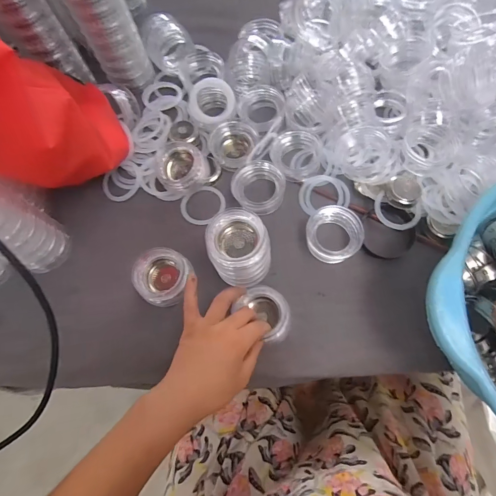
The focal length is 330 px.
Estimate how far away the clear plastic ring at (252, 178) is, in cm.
44.5
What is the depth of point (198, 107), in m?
0.468
